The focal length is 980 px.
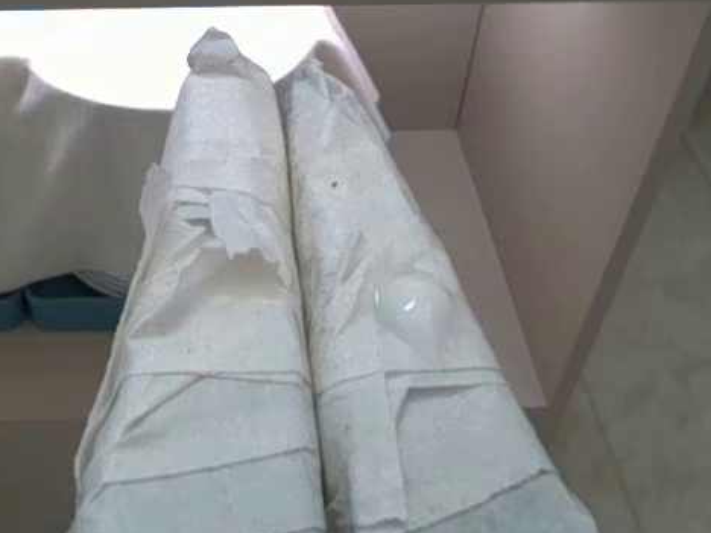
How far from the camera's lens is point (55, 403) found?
80.6 centimetres

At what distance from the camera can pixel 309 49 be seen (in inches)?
29.49

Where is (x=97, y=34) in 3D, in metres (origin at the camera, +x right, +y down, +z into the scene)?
(-0.195, -0.177, 0.720)

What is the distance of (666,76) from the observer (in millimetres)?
632

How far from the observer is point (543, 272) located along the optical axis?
855 mm

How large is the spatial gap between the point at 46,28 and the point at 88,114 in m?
0.090

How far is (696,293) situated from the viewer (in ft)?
4.953

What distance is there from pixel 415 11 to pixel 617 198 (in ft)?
1.213

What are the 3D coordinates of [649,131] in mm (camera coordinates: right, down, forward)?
(184, -88, 659)

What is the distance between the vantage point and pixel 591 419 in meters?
1.344

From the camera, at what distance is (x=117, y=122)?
68.8 centimetres

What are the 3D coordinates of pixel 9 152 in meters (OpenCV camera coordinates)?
(-0.258, -0.085, 0.707)

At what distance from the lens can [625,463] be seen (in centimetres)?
131.8

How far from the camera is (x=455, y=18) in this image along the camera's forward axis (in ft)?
3.279
